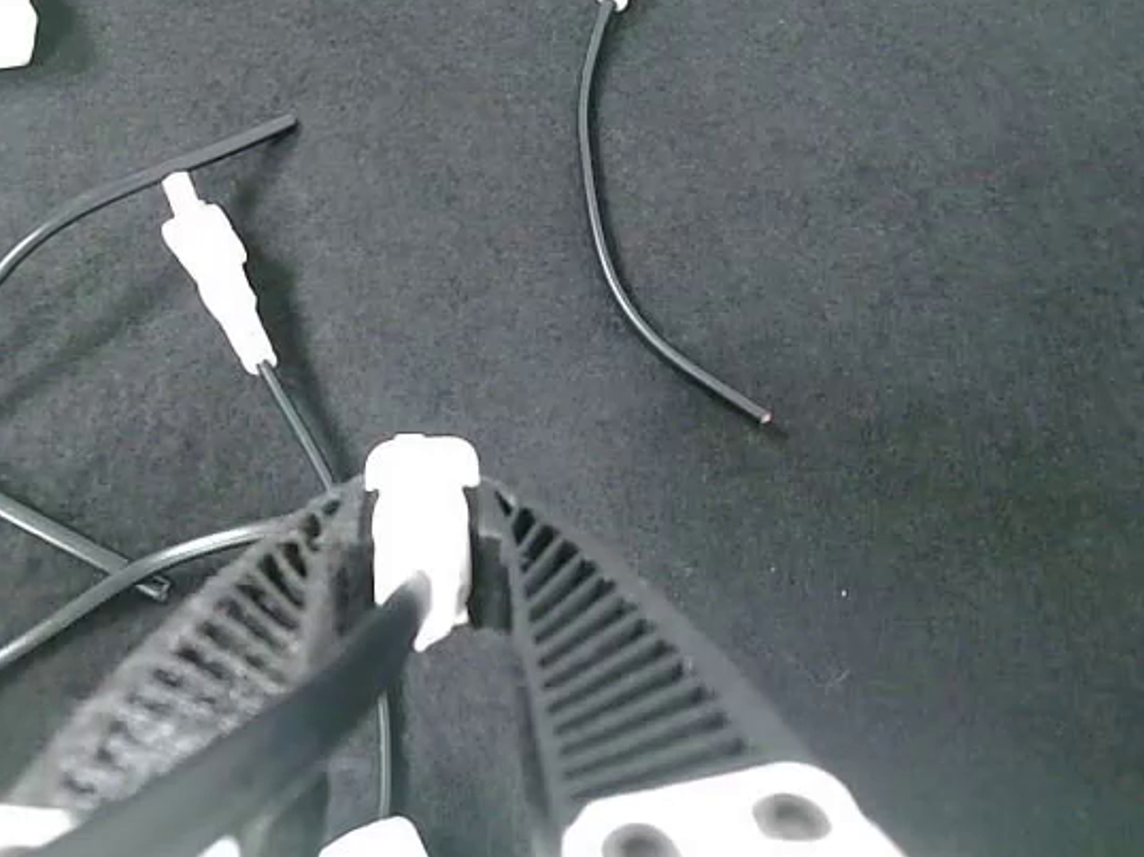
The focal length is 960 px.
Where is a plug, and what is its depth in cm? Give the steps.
Pixel: (419, 468)
Edge pixels: (373, 543), (468, 543)
Size in pixels = 468 - 373 = 95 px
Physical size ≈ 1.3 cm
Depth = focal length · physical size / size in pixels = 960 · 1.3 / 95 = 13.1 cm
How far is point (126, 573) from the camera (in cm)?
21.9
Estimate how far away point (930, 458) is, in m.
0.21
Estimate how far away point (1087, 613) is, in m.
0.19
